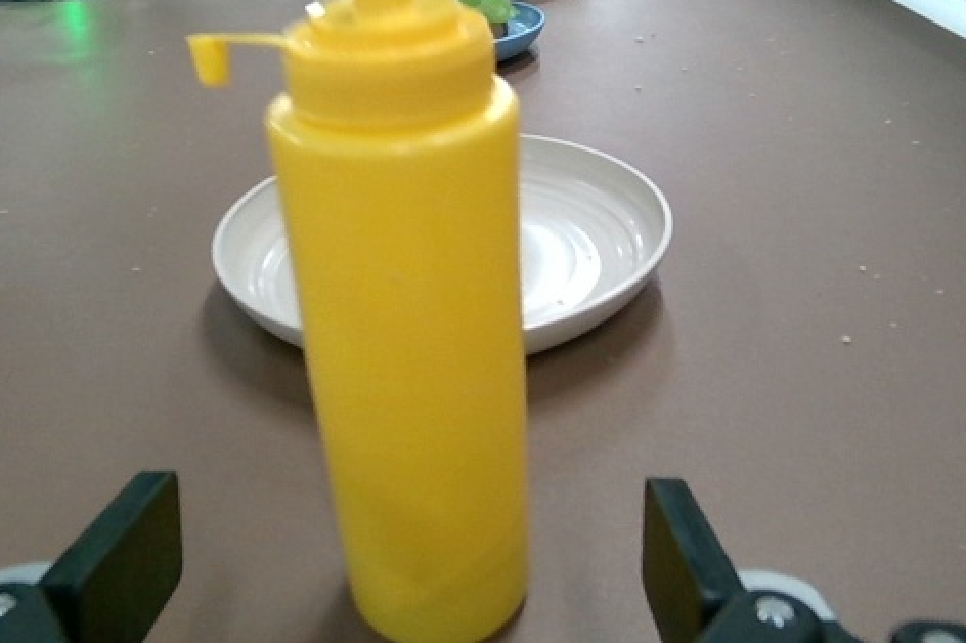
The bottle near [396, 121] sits 3 in from the gripper's fingertips.
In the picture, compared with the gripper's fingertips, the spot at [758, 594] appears lower.
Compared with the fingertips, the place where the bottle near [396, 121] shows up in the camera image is higher.
